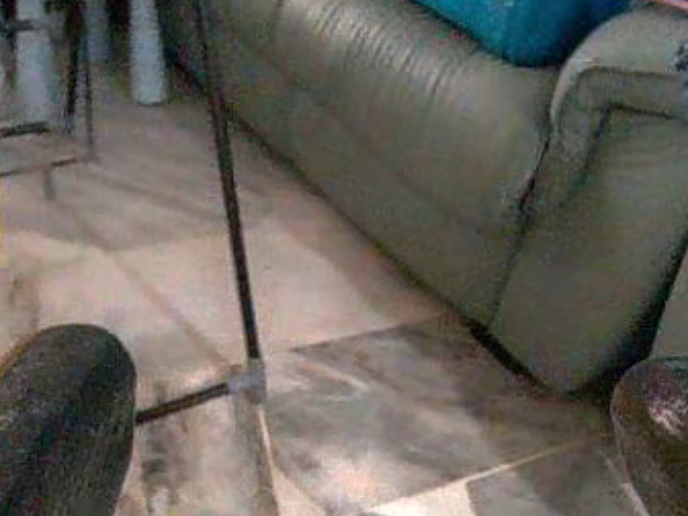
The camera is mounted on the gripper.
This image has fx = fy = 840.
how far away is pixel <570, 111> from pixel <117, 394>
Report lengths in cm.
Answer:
about 94.3cm
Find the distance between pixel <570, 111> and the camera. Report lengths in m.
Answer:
about 0.972m
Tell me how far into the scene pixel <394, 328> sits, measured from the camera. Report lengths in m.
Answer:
about 1.288m
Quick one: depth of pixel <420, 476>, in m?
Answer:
about 1.067m
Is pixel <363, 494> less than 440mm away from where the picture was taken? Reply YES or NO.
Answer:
NO
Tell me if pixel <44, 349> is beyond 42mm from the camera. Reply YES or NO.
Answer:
YES
